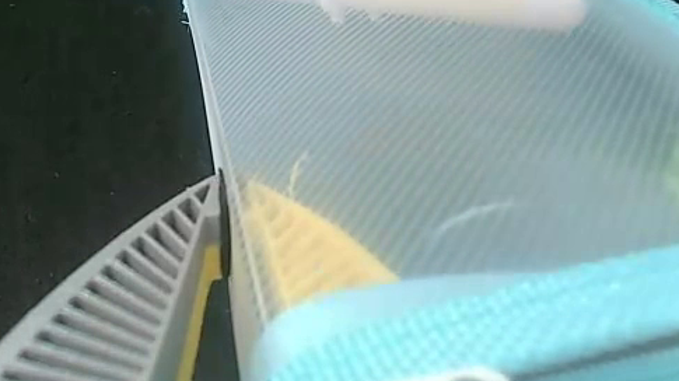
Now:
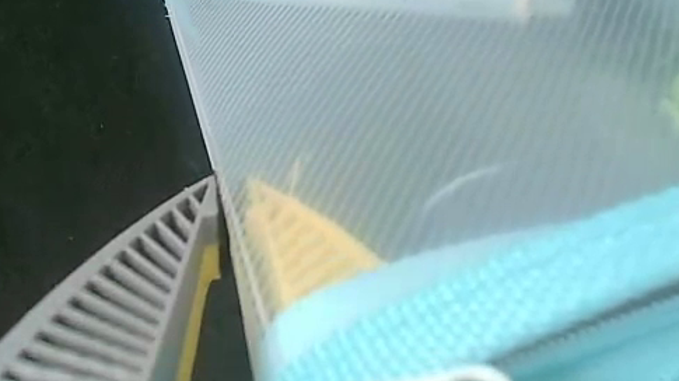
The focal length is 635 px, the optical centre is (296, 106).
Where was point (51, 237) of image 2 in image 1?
[34, 171]
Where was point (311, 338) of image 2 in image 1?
moved
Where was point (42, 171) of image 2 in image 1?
[42, 103]
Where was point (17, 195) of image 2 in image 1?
[10, 121]
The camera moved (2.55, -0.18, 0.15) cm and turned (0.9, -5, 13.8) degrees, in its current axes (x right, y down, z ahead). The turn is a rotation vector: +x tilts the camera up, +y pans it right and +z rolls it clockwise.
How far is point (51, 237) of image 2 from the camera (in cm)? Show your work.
In image 1: (34, 171)
Lens distortion: small
With the camera's turn undone = (34, 171) rotated by (-0.9, 5, -13.8) degrees = (119, 231)
Parallax in x = 119 - 51 = 68 px
Pixels from centre = 119 - 296 = -177 px
Depth = (focal length * move right - pixels from centre * move ahead) / parallax = (635 * 2.55 - (-177) * 0.15) / 68 = (1619.25 - (-26.55)) / 68 = 1645.8 / 68 = 24.2 cm
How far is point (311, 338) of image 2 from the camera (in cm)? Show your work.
In image 1: it moved, so can't triangulate
Estimated depth ~ 9.1 cm
